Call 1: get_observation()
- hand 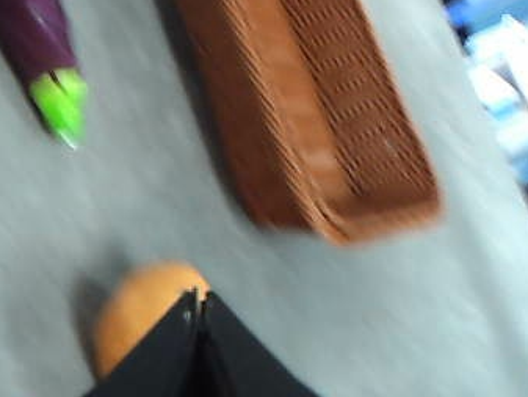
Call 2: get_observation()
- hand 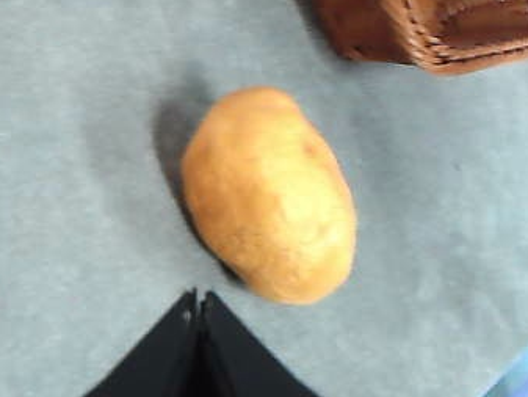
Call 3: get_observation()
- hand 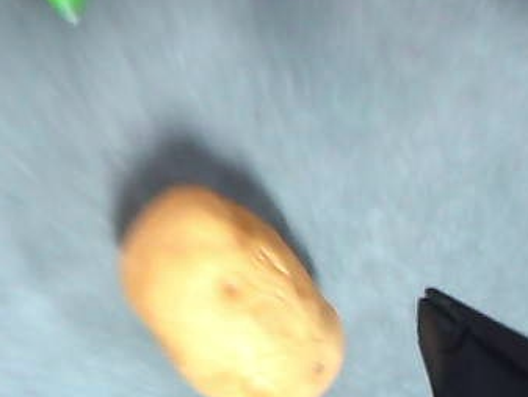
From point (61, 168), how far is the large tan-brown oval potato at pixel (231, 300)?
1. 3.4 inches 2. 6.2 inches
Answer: 1
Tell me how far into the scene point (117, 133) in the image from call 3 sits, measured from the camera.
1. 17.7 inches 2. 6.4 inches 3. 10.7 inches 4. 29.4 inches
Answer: 3
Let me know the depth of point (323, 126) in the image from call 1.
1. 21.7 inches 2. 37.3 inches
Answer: 1
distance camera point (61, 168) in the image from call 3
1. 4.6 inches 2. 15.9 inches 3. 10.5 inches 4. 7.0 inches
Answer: 3
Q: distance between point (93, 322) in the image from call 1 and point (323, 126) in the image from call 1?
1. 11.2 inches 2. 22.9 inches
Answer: 1
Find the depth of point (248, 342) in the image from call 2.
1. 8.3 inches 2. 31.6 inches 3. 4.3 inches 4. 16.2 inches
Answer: 3
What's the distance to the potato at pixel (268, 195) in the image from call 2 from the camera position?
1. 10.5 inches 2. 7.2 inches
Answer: 1
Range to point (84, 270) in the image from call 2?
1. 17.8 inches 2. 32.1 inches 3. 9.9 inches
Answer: 3
